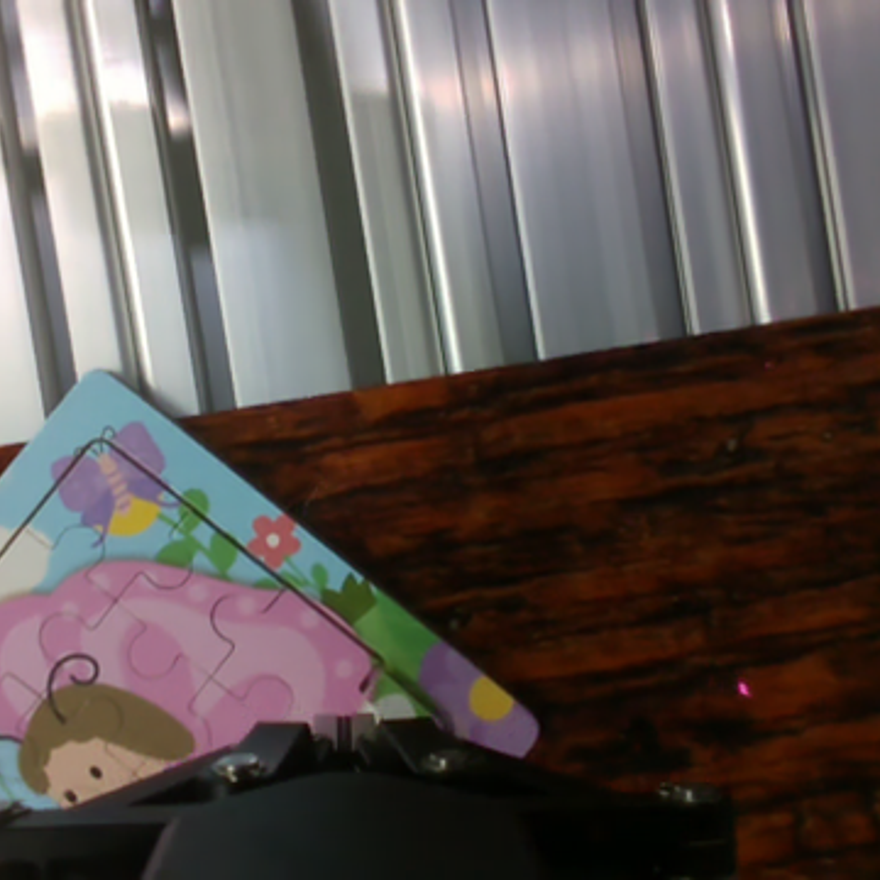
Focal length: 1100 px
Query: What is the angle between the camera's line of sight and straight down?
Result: Approx. 3°.
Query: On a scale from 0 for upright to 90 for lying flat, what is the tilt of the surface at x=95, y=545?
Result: Approx. 90°.
